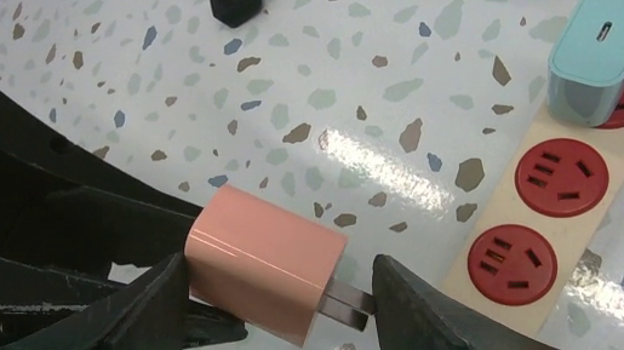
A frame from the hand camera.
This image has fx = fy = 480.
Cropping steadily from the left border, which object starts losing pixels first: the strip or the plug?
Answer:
The plug.
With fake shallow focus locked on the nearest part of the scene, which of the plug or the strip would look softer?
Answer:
The strip.
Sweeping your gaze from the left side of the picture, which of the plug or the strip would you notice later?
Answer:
The strip.
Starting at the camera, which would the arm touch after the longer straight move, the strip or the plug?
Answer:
The strip.
